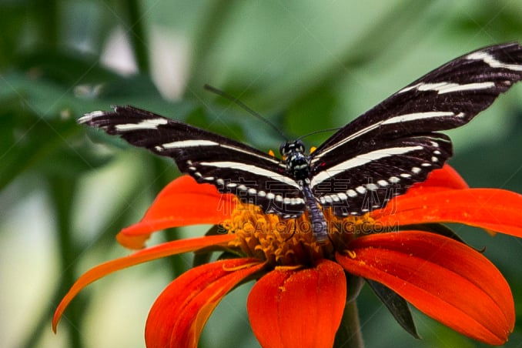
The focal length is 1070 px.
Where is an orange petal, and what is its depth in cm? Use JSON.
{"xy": [479, 213], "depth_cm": 15.2}
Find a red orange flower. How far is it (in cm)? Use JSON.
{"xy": [322, 270], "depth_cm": 14.8}
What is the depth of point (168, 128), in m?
0.15
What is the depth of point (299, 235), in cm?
15.5
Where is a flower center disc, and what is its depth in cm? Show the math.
Pixel: (290, 235)
Endpoints: (222, 225), (369, 232)
Apparent size = sqrt((369 - 222)^2 + (232 - 225)^2) = 147 px
Real size ≈ 2.2 cm
Distance from the camera = focal length * real size / apparent size = 1070 * 2.2 / 147 = 16.0 cm
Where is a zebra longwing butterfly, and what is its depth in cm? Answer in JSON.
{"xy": [343, 154], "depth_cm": 15.7}
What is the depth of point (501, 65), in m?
0.14
